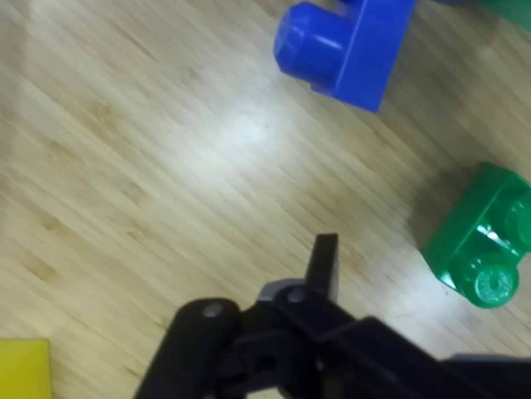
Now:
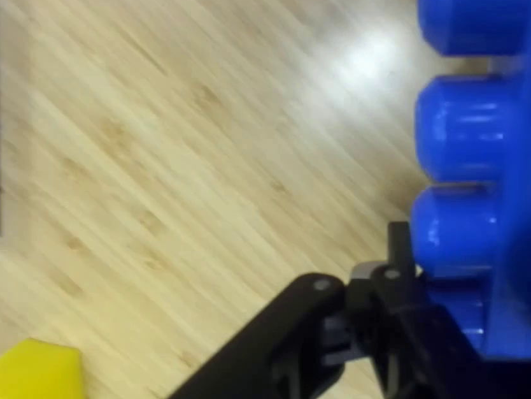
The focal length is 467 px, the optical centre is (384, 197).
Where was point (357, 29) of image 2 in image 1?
hidden
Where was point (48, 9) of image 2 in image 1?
[46, 9]
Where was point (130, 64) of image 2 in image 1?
[121, 53]
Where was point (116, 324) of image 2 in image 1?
[92, 303]
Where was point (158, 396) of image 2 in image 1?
[134, 373]
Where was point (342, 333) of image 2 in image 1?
on the gripper
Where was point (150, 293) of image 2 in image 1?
[130, 263]
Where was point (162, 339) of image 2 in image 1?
[141, 309]
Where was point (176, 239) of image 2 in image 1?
[159, 206]
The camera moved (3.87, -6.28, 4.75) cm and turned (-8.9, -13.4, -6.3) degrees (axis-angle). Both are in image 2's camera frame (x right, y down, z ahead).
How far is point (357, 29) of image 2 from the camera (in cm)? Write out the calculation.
Same point in image 1: hidden, so can't triangulate
Estimated depth ≈ 16.7 cm
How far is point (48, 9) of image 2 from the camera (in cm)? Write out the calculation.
Same point in image 1: (46, 9)
Lens distortion: small
Corrected for the turn = (46, 9) rotated by (8.9, 13.4, 6.3) degrees = (196, -81)
Shift in x = 196 - 48 = 148 px
Pixels from centre = 196 - 384 = -188 px
Depth = (focal length · move right - pixels from centre · move ahead) / shift = (467 · 3.87 - (-188) · 4.75) / 148 = (1807.29 - (-893)) / 148 = 2700.29 / 148 = 18.2 cm
